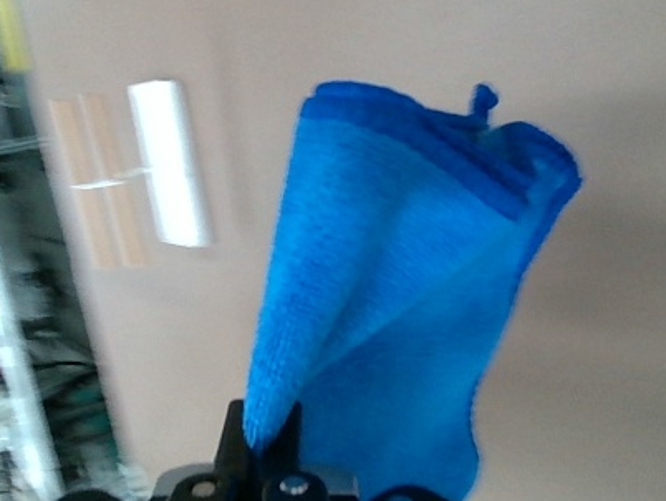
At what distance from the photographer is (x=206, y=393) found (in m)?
1.05

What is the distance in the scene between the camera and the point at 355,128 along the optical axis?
6.33 inches

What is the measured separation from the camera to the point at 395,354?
18.0 centimetres

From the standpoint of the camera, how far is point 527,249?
0.579ft

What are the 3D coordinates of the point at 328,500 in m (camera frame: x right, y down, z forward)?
(-0.001, 0.045, 0.118)

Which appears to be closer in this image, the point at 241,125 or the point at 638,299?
the point at 638,299

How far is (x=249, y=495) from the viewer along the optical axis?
0.13m

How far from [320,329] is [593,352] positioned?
1.269 feet

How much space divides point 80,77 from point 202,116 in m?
0.42

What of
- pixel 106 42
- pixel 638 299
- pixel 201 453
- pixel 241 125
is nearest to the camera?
pixel 638 299

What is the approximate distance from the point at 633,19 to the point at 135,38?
2.367 feet

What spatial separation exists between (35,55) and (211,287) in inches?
27.53

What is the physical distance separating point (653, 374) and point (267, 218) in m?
0.46

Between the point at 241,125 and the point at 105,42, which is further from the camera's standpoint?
the point at 105,42

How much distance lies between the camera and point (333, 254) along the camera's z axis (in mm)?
168

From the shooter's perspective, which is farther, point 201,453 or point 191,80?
point 201,453

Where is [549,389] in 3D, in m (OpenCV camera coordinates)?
(0.175, 0.111, 0.536)

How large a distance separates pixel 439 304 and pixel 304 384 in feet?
0.14

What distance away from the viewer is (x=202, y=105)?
2.703 ft

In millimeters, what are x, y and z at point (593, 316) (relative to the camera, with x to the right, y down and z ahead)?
(193, 48, 487)

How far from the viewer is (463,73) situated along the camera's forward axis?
51.1cm

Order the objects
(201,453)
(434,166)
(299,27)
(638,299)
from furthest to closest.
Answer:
(201,453) → (299,27) → (638,299) → (434,166)

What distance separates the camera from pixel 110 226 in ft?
3.54
